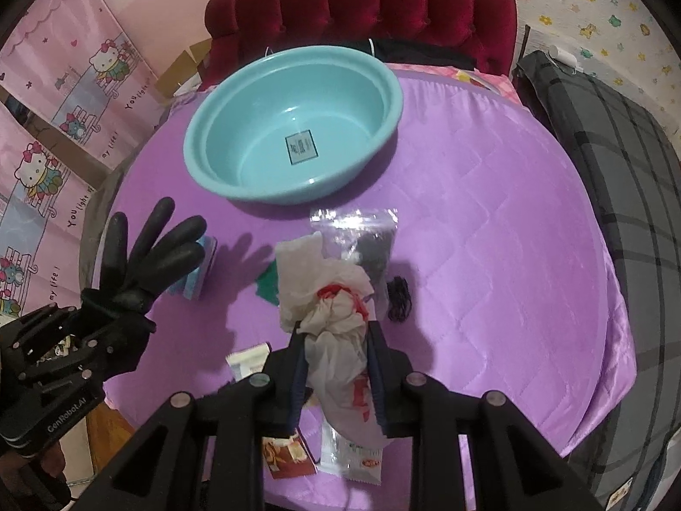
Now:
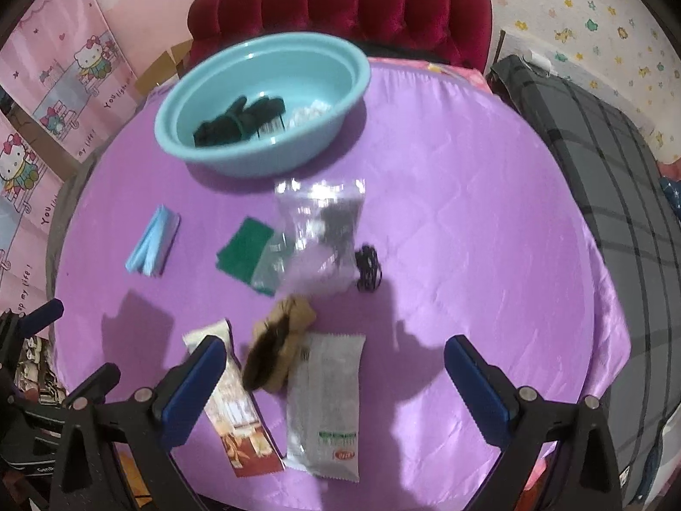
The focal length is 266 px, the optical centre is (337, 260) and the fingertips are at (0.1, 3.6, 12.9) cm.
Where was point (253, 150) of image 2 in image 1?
[291, 190]
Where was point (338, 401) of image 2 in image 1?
[366, 418]
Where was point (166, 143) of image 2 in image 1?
[198, 176]
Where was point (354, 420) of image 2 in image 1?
[380, 434]
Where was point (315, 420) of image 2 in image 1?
[346, 433]
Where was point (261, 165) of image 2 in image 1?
[298, 197]
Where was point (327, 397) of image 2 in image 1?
[357, 414]
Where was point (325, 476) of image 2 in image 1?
[352, 479]
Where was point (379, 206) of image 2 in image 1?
[410, 235]
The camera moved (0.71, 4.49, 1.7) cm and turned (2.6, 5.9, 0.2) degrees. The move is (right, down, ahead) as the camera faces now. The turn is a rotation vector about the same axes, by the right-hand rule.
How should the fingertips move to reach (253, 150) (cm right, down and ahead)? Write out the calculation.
In image 1: (291, 190)
Lens distortion: too large to triangulate
Estimated depth ≈ 20.7 cm
Right of the camera ≈ -7.2 cm
Down from the camera ≈ -9.5 cm
Offset = (right, down, depth) - fingertips = (-7.2, -9.5, 20.7) - (0.1, 3.6, 12.9) = (-7.3, -13.1, 7.8) cm
Is that point where the fingertips would close? no
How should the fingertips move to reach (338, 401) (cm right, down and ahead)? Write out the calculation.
In image 1: (366, 418)
Lens distortion: too large to triangulate
Estimated depth ≈ 20.7 cm
Right of the camera ≈ 0.1 cm
Down from the camera ≈ 12.2 cm
Offset = (right, down, depth) - fingertips = (0.1, 12.2, 20.7) - (0.1, 3.6, 12.9) = (0.0, 8.6, 7.8) cm
Is that point where the fingertips would close? no
